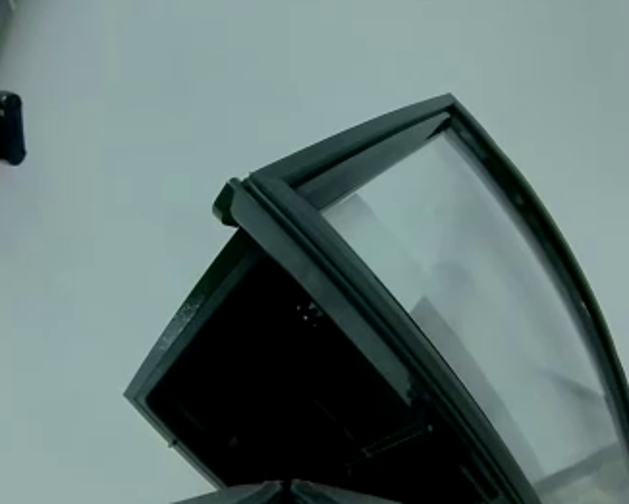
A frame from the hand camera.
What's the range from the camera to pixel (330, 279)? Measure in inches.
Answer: 7.0
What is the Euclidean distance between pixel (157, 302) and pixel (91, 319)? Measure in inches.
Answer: 14.0
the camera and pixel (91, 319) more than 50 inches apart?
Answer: no
